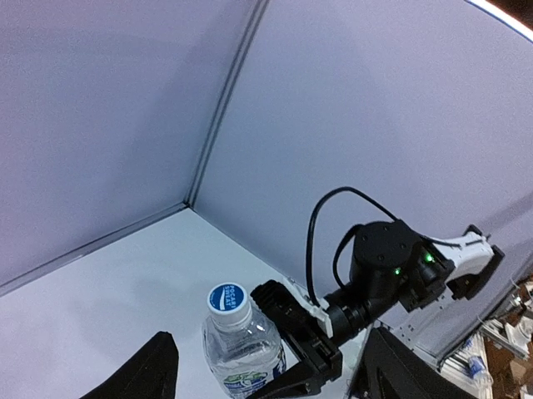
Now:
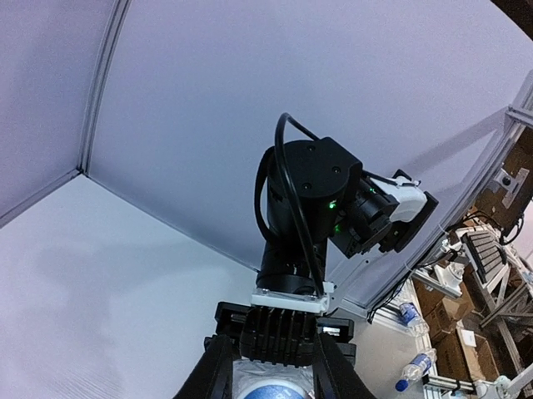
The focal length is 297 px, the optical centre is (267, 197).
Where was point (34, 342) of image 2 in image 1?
[133, 344]
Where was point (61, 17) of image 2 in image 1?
[186, 68]
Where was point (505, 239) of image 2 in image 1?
out of view
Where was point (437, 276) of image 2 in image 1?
[507, 334]
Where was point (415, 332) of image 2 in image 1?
[480, 385]
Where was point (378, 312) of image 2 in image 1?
[447, 362]
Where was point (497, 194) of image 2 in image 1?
out of view
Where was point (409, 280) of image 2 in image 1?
[479, 335]
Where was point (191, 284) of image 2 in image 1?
hidden
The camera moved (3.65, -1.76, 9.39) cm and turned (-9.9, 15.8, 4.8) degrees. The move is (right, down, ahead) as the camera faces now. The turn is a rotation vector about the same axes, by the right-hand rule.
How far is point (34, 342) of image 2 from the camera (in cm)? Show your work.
Match in image 1: (133, 344)
Lens distortion: too large to triangulate
Depth ≈ 36.8 cm
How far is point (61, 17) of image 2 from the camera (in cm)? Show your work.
Match in image 1: (186, 68)
Lens distortion: too large to triangulate
Depth ≈ 43.0 cm
